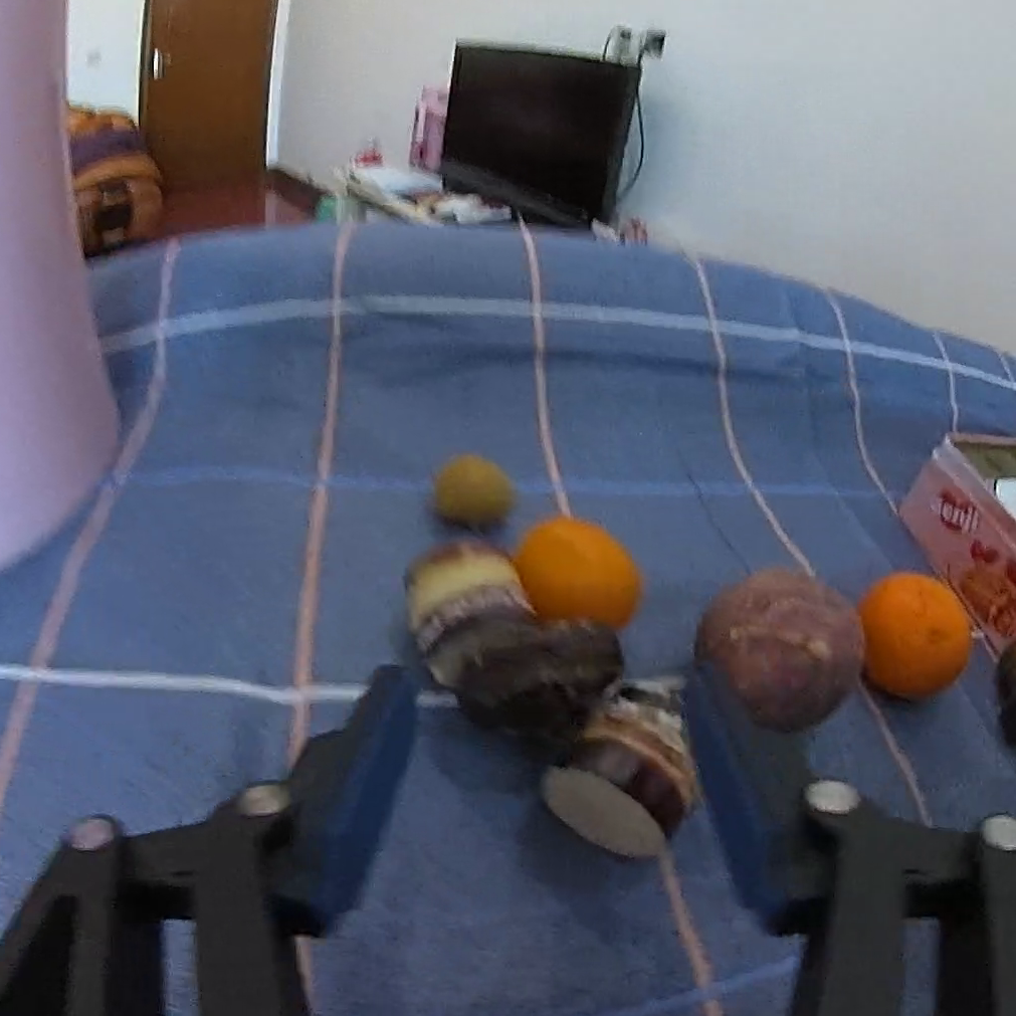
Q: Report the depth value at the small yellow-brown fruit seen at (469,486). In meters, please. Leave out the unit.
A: 0.205
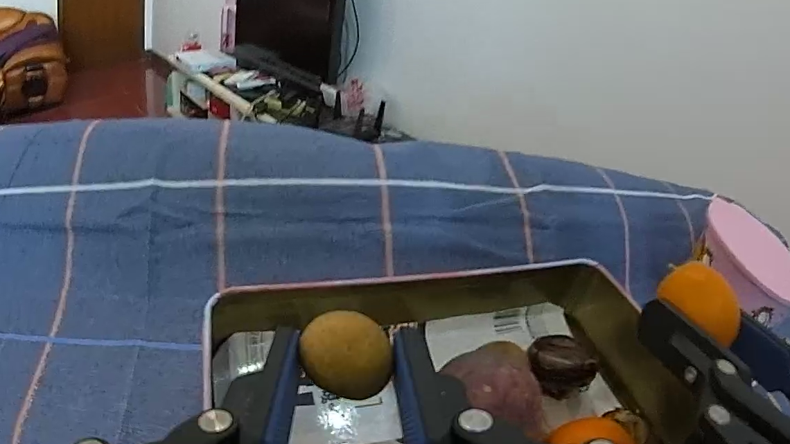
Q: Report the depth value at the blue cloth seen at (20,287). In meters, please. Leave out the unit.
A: 0.183
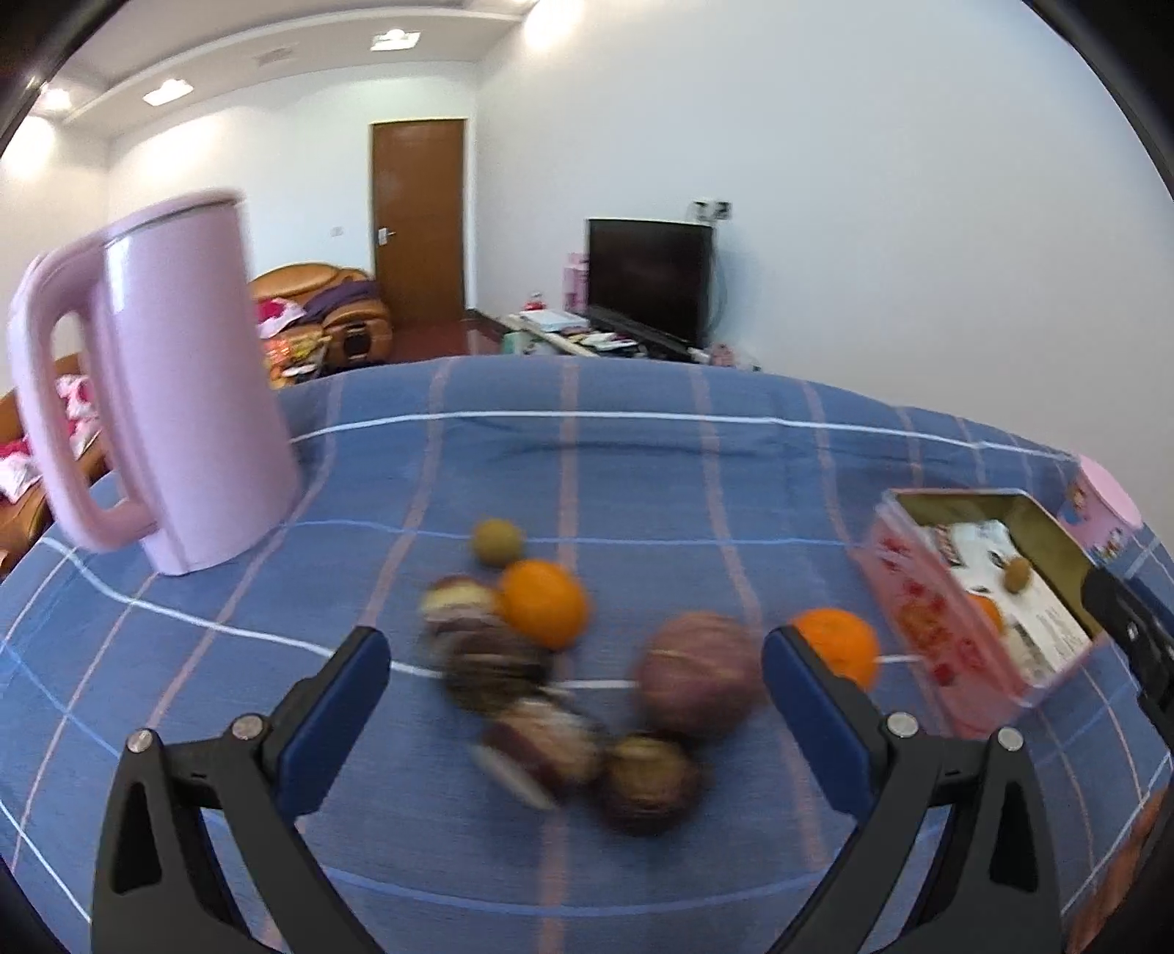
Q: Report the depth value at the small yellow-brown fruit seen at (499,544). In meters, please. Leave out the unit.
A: 0.217
